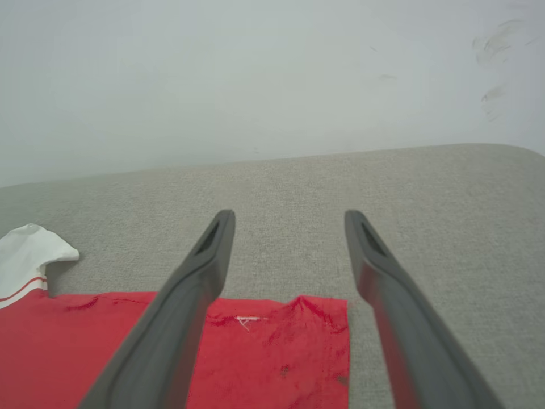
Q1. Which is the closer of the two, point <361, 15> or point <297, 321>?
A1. Point <297, 321>

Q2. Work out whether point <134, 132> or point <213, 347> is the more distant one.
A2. Point <134, 132>

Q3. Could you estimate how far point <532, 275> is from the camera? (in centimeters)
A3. Approximately 21.4 centimetres

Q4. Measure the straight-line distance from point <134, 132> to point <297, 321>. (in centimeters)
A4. Approximately 58.6 centimetres

